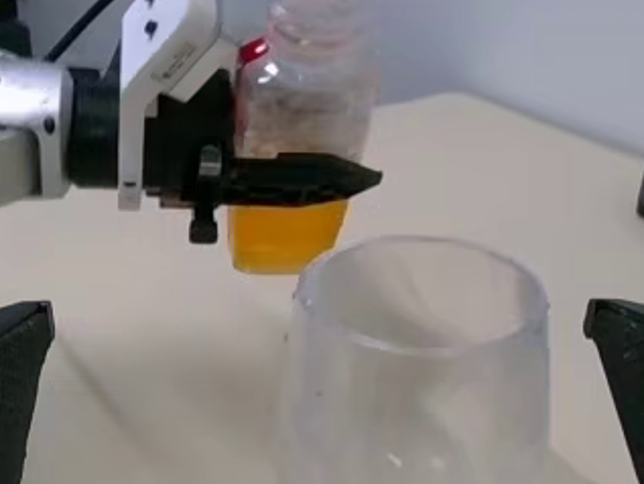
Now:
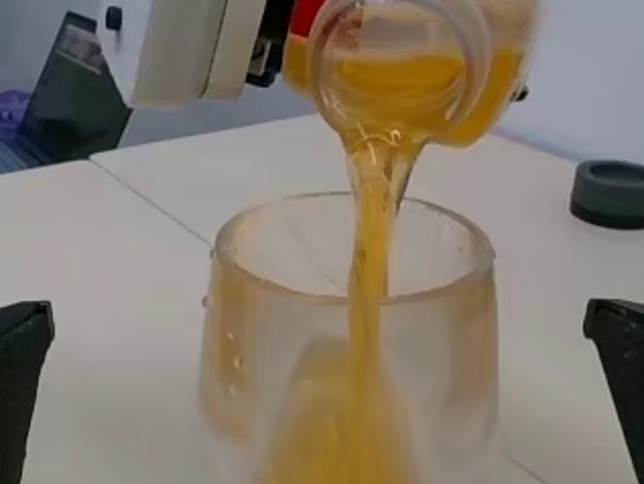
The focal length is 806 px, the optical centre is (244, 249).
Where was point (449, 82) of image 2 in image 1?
moved
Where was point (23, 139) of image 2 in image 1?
hidden
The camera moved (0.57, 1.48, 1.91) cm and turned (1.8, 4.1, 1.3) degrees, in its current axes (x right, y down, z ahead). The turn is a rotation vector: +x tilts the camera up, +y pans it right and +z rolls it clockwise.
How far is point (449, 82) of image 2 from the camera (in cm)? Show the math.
In image 1: it moved, so can't triangulate
Depth ≈ 16.6 cm
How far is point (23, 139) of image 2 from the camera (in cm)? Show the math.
In image 1: hidden, so can't triangulate
Depth ≈ 122.0 cm
